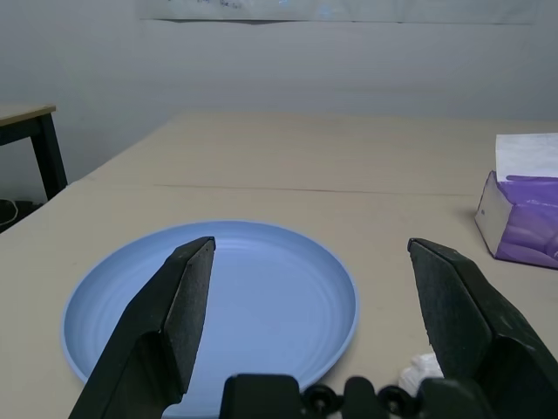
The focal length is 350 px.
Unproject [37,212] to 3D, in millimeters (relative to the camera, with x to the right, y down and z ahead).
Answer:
(-284, 2, 398)

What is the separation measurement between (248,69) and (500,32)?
929 mm

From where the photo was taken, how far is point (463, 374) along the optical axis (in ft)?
0.262

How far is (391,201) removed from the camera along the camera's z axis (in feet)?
1.445

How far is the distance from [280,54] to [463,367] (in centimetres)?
137.8

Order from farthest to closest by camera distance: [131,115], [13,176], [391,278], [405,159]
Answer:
[13,176] > [131,115] > [405,159] > [391,278]

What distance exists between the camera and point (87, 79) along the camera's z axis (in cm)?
136.8

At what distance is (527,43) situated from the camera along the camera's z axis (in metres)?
1.236

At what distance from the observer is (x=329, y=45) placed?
4.201 ft

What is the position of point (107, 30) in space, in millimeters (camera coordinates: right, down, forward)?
(-652, -683, 1291)

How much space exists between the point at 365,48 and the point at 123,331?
140.4 cm

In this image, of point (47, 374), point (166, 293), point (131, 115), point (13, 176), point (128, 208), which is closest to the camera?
point (166, 293)

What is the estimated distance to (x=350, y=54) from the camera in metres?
1.290

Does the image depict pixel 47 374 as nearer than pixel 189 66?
Yes

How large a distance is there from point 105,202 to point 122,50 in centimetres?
114.8

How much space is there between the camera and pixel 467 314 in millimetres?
81

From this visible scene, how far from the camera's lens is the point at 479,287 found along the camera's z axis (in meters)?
0.083

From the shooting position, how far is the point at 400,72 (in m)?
1.306

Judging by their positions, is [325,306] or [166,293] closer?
[166,293]

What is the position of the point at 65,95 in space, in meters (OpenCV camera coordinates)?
(-0.880, -0.474, 1.399)

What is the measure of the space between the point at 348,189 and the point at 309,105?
989 mm

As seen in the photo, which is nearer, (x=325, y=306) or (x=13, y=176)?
(x=325, y=306)

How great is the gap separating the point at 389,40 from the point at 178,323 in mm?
1414
